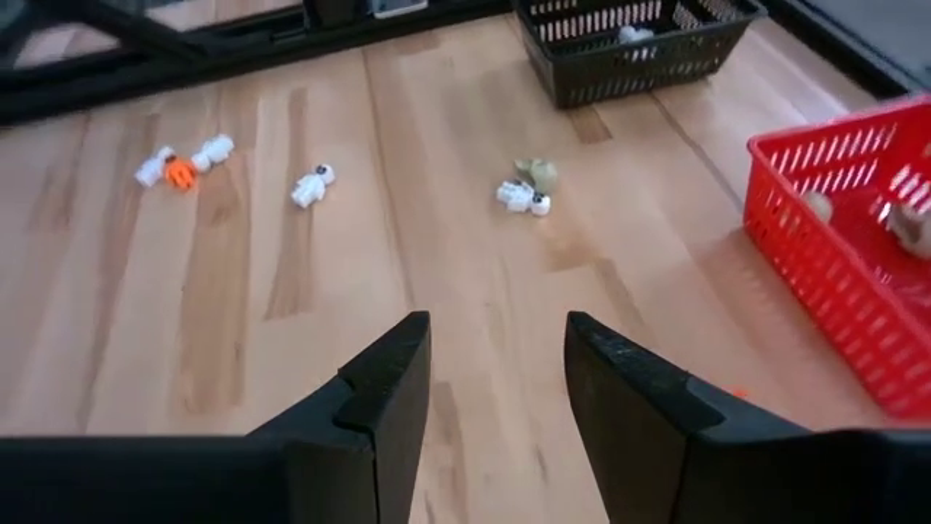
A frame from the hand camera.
Operator: Sideways direction to move the gripper away from the black basket at x=636, y=44?
Robot: Left.
Operator: Where the red basket at x=856, y=262 currently is, that's where the black basket at x=636, y=44 should go; what's the move in the camera's left/right, up/down and forward/back directions?
Robot: 4.9 cm to the right, 14.8 cm down, 12.1 cm back.
